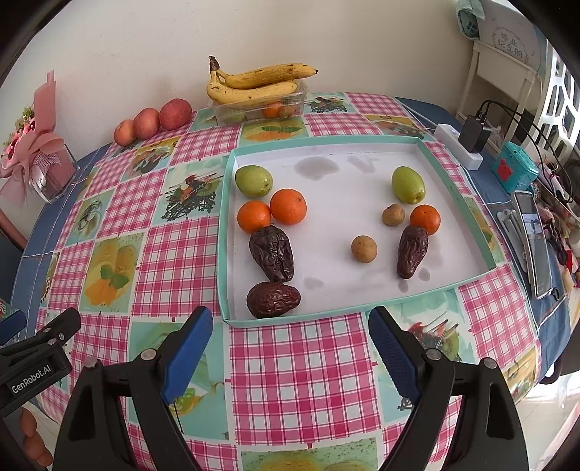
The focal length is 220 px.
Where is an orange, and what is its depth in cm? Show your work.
Position in the image: (286, 203)
Endpoints: (270, 207), (306, 207)
Size in pixels = 306 - 270 = 36 px
Physical size ~ 3.6 cm
Depth = focal length * physical size / size in pixels = 220 * 3.6 / 36 = 22.0 cm
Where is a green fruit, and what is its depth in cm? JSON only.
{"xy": [407, 183], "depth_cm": 22.1}
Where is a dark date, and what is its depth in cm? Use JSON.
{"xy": [413, 244], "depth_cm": 18.8}
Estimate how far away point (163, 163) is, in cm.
32.3
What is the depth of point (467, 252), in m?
0.207
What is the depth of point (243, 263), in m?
0.219
